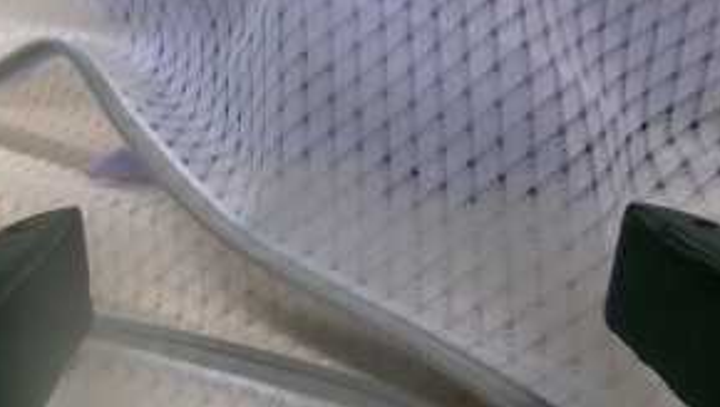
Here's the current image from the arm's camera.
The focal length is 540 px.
As far as I can tell, the zipper at (x=269, y=254) is 13 centimetres from the camera.
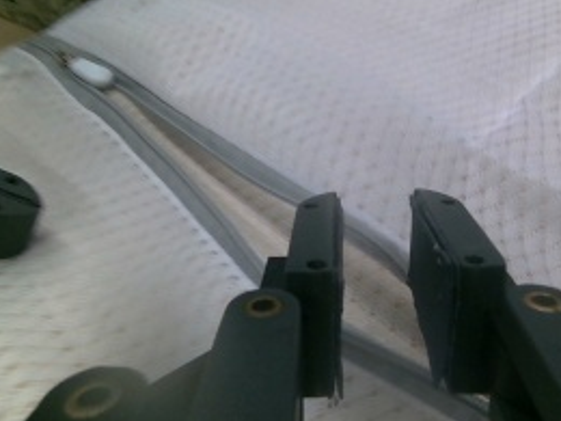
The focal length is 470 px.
As far as I can tell, the grey zipper at (x=203, y=204) is 17 centimetres from the camera.
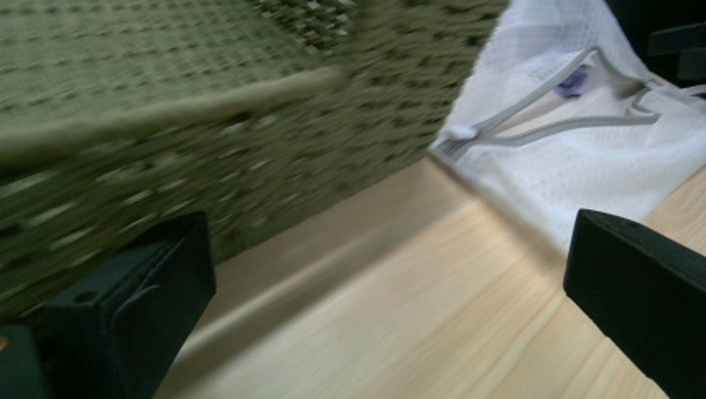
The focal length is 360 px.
As far as I can tell, the spot at pixel (x=457, y=127) is 23 centimetres from the camera.
